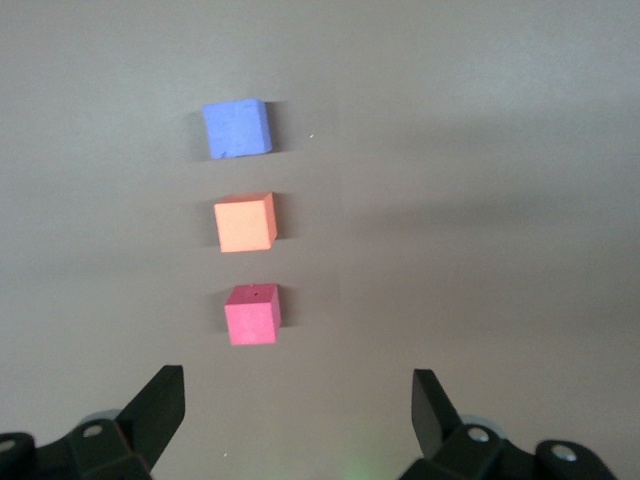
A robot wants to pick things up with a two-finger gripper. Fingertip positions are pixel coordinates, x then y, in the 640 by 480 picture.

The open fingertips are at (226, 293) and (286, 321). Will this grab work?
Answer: Yes

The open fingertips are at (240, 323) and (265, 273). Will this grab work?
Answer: No

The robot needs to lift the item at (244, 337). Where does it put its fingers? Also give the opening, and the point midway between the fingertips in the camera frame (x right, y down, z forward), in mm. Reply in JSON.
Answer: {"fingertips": [[224, 319], [286, 304]], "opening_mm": 89, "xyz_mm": [-93, 93, 531]}

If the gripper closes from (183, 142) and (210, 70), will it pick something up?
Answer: No

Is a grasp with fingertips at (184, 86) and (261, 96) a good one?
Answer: No

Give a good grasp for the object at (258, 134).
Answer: [[227, 162], [255, 92]]

